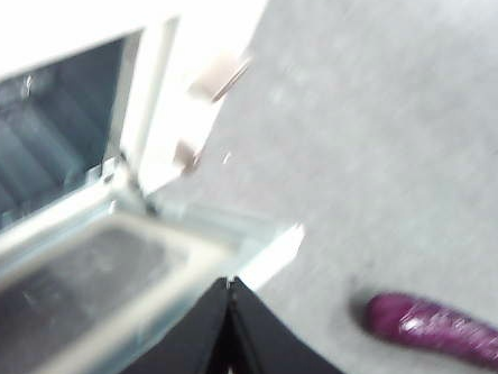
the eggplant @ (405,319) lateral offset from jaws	right by 0.133 m
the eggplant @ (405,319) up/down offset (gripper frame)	down by 0.155 m
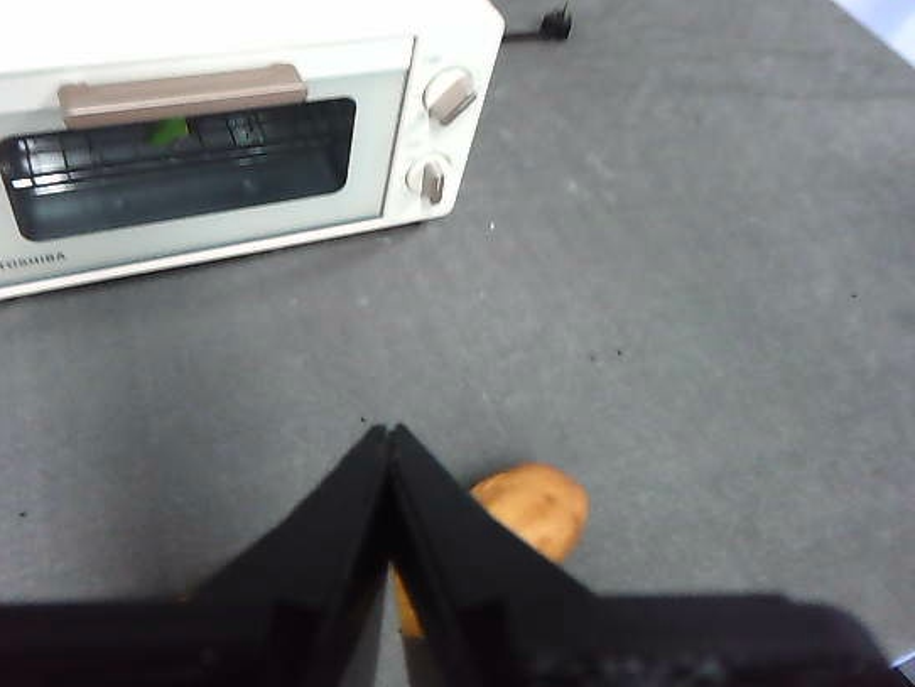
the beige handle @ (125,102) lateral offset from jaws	left by 0.142 m
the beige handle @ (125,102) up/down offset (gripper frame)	up by 0.024 m
